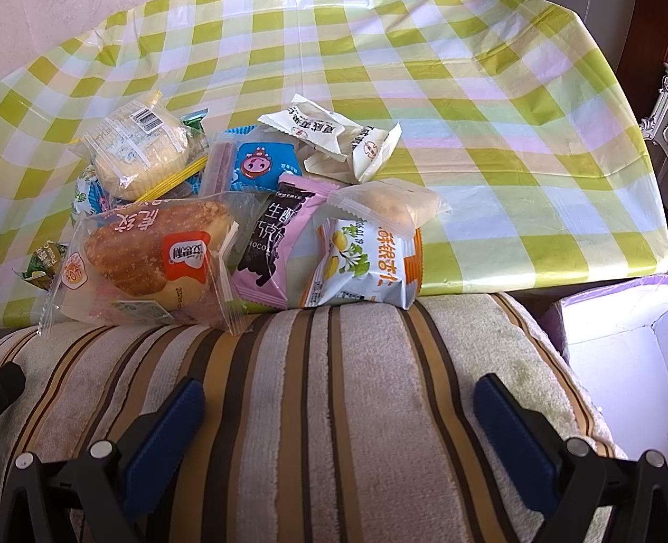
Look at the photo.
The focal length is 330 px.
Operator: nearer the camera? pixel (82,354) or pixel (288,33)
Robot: pixel (82,354)
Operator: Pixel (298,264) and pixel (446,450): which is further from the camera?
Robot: pixel (298,264)
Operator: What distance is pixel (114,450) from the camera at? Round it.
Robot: 0.06 meters
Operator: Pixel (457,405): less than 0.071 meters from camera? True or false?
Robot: false
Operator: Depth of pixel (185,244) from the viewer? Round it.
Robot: 0.14 meters
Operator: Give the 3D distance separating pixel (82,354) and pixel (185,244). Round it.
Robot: 0.08 meters
